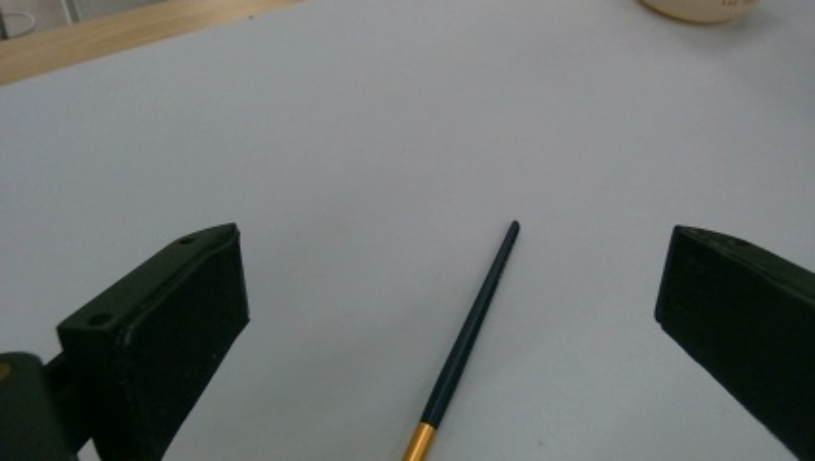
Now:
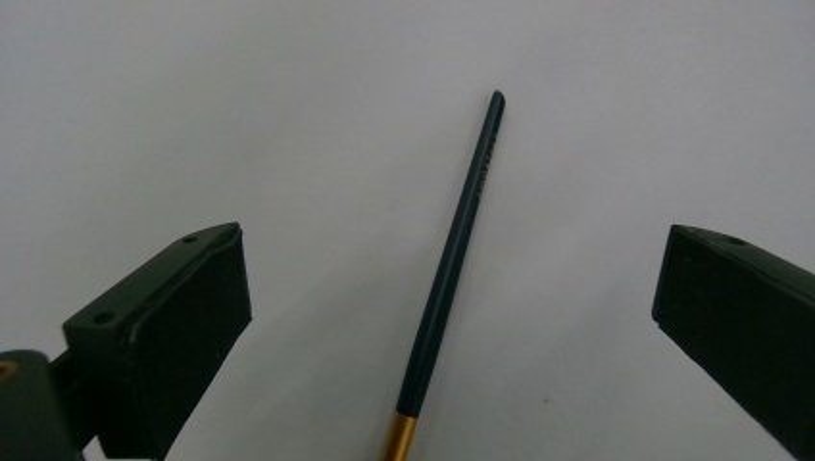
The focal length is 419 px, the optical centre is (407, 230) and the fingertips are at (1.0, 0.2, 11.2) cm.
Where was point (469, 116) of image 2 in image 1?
[491, 235]
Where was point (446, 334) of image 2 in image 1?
[467, 366]
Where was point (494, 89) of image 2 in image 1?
[513, 219]
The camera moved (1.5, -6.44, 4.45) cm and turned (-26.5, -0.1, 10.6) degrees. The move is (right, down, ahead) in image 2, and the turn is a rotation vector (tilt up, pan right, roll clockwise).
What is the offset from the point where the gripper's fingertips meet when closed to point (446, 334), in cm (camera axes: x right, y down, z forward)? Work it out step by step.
In image 1: (467, 366)
Lens distortion: small
With the camera's turn undone = (467, 366) rotated by (26.5, 0.1, -10.6) degrees = (471, 155)
Shift in y = 155 - 334 = -179 px
Pixels from centre = 155 - 230 = -75 px
Depth = (focal length * move down - pixels from centre * move ahead) / shift = (419 * (-6.44) - (-75) * 4.45) / (-179) = (-2698.36 - (-333.75)) / (-179) = -2364.61 / (-179) = 13.2 cm
Right of the camera = (x - centre x) * depth / focal length = (446 - 407) * 13.2 / 419 = 1.2 cm
Down from the camera = (y - centre y) * depth / focal length = (334 - 230) * 13.2 / 419 = 3.3 cm
From the fingertips = (right, down, depth) - fingertips = (1.2, 3.3, 13.2) - (1.0, 0.2, 11.2) = (0.2, 3.1, 2.0) cm
If I closed now, would that point be between the fingertips? no
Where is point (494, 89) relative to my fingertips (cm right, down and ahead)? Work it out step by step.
In image 1: (513, 219)
Lens distortion: small
With the camera's turn undone = (513, 219) rotated by (26.5, 0.1, -10.6) degrees = (505, -16)
Shift in y = -16 - 89 = -105 px
Pixels from centre = -16 - 230 = -246 px
Depth = (focal length * move down - pixels from centre * move ahead) / shift = (419 * (-6.44) - (-246) * 4.45) / (-105) = (-2698.36 - (-1094.7)) / (-105) = -1603.66 / (-105) = 15.3 cm
Right of the camera = (x - centre x) * depth / focal length = (494 - 407) * 15.3 / 419 = 3.2 cm
Down from the camera = (y - centre y) * depth / focal length = (89 - 230) * 15.3 / 419 = -5.1 cm
From the fingertips = (right, down, depth) - fingertips = (3.2, -5.1, 15.3) - (1.0, 0.2, 11.2) = (2.2, -5.3, 4.1) cm
If I closed now, would that point be between the fingertips? no
